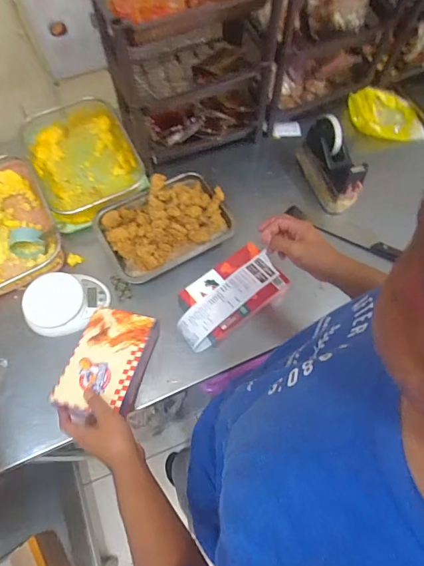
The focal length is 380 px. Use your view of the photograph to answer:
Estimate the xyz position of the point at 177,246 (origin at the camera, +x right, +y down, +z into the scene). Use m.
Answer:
(-0.070, -0.073, 0.757)

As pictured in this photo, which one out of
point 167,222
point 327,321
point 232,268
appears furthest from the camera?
point 167,222

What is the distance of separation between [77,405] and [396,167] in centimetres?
87.8

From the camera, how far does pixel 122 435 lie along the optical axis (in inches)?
20.26

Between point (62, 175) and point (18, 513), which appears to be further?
point (18, 513)

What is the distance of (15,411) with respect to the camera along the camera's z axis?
2.108ft

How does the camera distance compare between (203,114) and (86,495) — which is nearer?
(203,114)

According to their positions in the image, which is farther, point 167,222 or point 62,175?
point 62,175

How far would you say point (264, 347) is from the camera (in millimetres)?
700

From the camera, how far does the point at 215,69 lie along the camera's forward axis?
73.6 cm

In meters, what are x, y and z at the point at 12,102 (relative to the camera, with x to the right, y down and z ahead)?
(-0.571, -0.516, 1.082)

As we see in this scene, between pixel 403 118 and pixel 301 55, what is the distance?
30.6cm

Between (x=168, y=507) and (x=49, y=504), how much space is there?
1039 millimetres

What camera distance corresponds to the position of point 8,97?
3.495 ft

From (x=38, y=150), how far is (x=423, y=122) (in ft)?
2.885

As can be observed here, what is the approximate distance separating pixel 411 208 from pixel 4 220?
37.35 inches

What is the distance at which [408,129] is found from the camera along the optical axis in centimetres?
86.9

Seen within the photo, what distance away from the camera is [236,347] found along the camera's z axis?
70.1cm

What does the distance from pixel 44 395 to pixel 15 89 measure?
2.873 feet

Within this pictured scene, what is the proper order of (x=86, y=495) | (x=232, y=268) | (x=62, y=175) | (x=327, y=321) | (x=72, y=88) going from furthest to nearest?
(x=86, y=495) > (x=72, y=88) > (x=62, y=175) > (x=232, y=268) > (x=327, y=321)

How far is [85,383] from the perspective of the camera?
1.896ft

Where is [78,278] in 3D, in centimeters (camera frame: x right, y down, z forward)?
(-25.5, -1.0, 71.9)

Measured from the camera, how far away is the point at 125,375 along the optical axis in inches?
23.18
